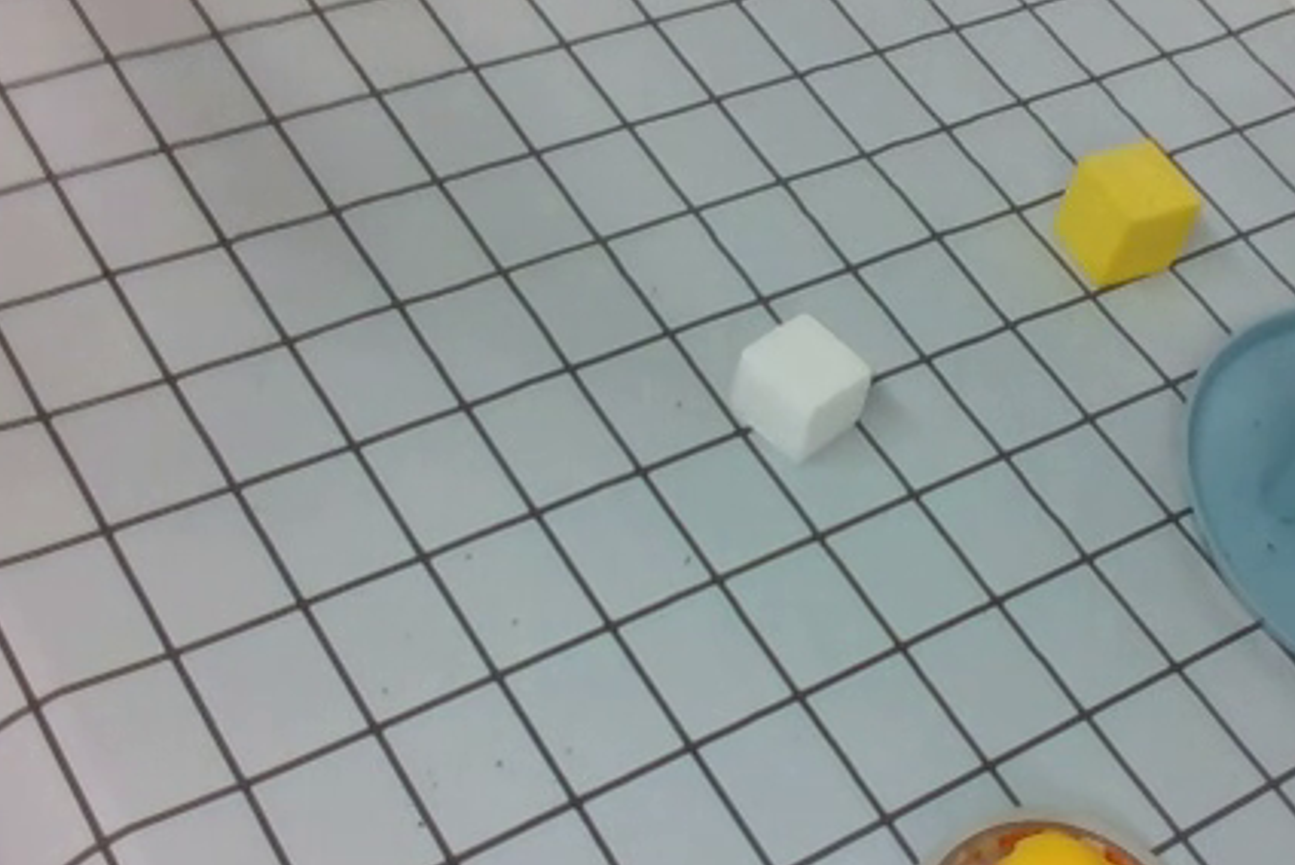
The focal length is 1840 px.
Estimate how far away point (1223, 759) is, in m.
0.574
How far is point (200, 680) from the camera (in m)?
0.525
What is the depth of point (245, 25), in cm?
67.0
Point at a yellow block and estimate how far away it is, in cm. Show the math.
Pixel: (1128, 215)
Opposite edges: (1082, 160), (1166, 265)
Apparent span = sqrt((1166 - 1082)**2 + (265 - 160)**2) = 134 px
True span ~ 5.1 cm
Depth = focal length * true span / apparent span = 1840 * 5.1 / 134 = 70.0 cm
